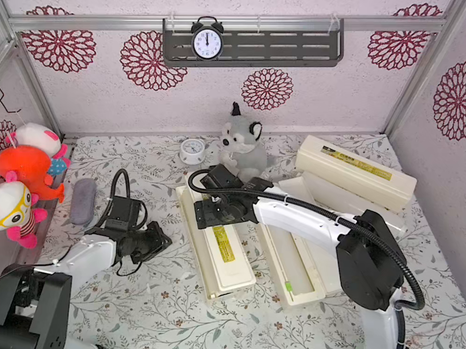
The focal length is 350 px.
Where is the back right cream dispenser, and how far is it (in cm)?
(391, 190), 99.1 cm
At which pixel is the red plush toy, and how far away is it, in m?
(31, 166), 0.902 m
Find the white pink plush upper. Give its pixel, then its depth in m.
(36, 135), 0.960 m
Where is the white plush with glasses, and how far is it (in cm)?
(9, 207), 80.8 cm
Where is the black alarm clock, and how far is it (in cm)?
(207, 41), 91.6 cm
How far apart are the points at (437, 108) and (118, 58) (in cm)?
96.6
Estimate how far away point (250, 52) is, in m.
0.95
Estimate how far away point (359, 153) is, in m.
1.20
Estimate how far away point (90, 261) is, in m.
0.57
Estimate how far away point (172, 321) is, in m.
0.84
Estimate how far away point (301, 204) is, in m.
0.60
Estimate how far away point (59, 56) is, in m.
1.04
